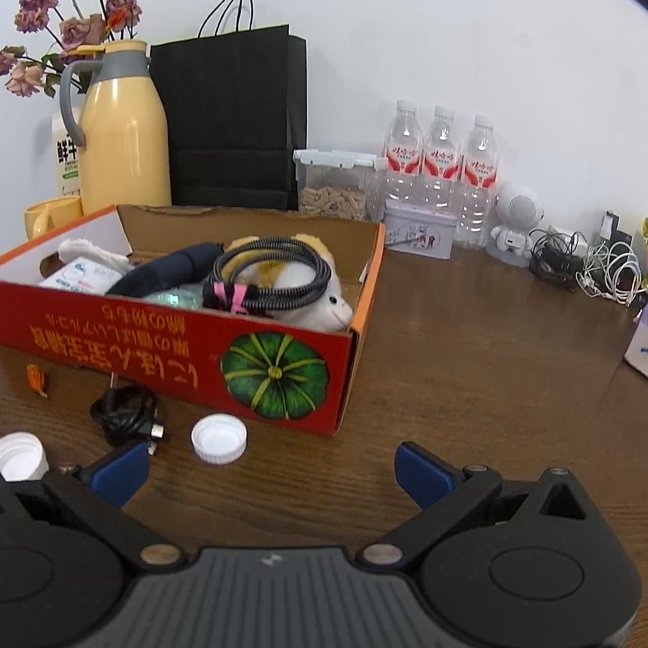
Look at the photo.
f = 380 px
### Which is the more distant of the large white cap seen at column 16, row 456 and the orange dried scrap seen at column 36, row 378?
the orange dried scrap

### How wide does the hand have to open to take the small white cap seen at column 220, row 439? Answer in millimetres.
31 mm

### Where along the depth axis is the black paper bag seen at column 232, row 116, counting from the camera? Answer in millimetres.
486 mm

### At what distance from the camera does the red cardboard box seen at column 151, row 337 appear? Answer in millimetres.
211 mm

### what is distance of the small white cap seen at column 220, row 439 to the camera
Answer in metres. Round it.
0.20 m

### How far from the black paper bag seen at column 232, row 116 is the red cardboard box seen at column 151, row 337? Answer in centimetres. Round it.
44 cm

